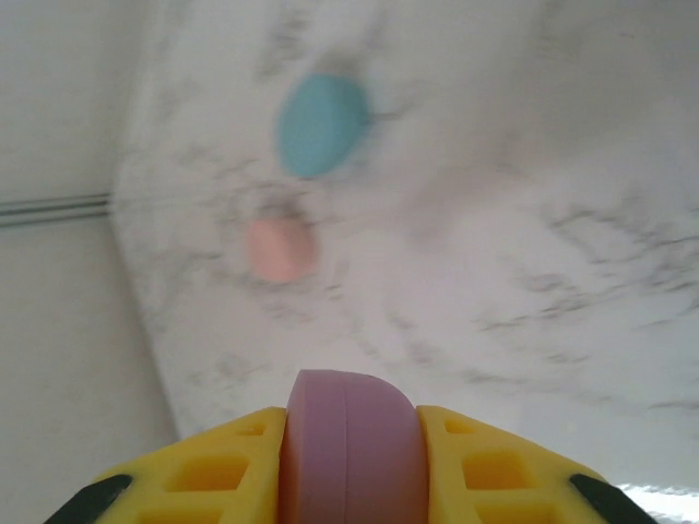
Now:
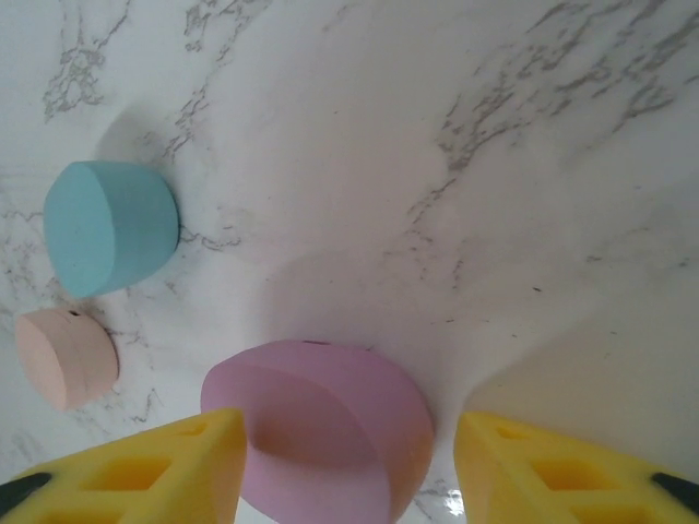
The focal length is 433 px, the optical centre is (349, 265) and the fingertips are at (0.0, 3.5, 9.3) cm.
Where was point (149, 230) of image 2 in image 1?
[349, 119]
